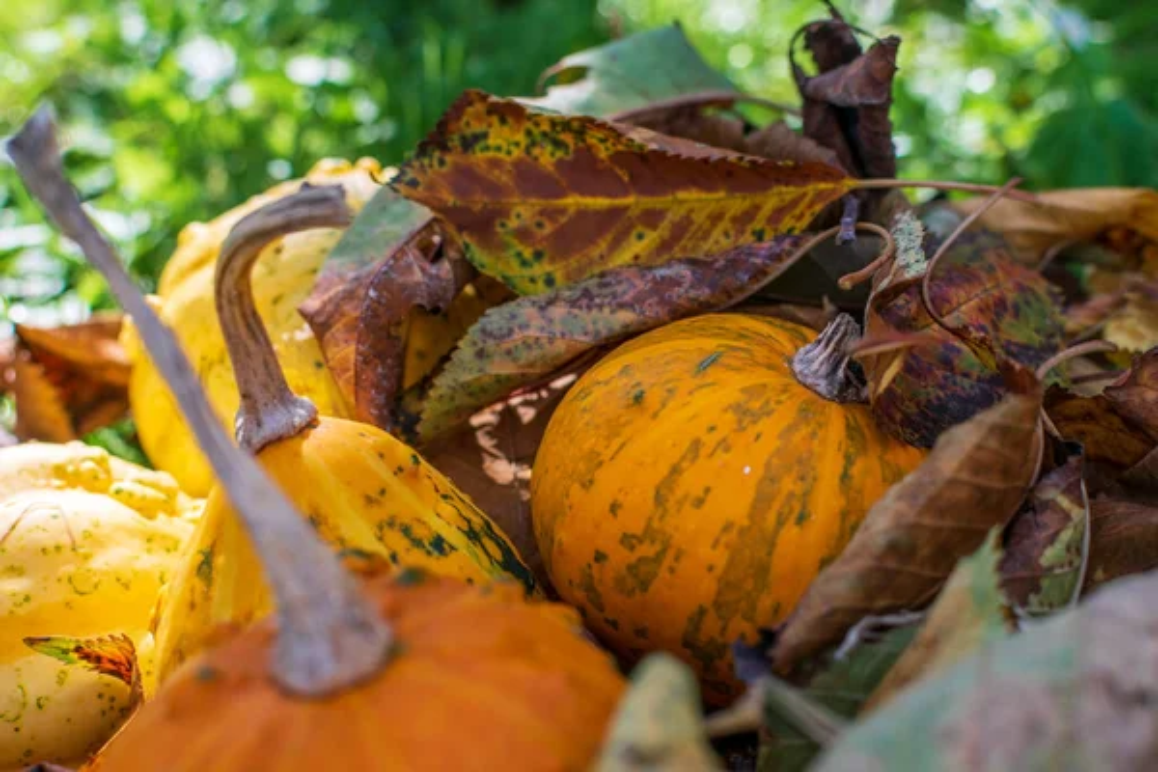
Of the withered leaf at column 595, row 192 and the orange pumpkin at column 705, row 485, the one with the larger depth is the withered leaf.
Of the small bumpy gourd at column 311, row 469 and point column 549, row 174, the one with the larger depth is point column 549, row 174.
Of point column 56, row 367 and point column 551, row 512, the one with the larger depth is point column 56, row 367.
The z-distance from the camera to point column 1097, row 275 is 20.6 inches.
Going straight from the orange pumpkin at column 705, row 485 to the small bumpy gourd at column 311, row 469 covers 3.1 inches.
